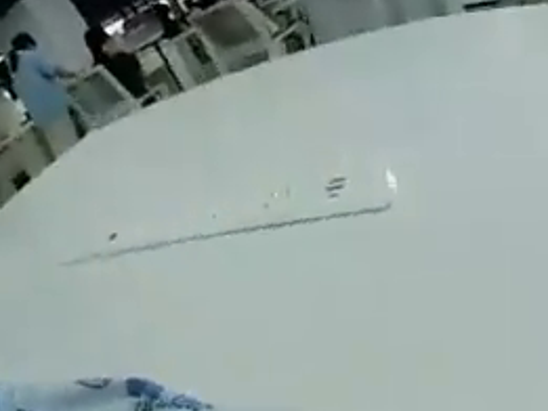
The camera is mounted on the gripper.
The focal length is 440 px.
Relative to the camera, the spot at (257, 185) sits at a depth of 347 millimeters.
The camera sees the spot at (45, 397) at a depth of 186 millimeters.
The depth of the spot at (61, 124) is 3354 millimeters.
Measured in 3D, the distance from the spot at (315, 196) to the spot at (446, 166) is 90 millimeters.
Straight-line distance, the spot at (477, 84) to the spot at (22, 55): 3828 millimeters.
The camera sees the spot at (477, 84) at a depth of 376 millimeters.
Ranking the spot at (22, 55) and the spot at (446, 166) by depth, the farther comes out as the spot at (22, 55).
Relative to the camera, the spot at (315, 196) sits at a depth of 295 millimeters.
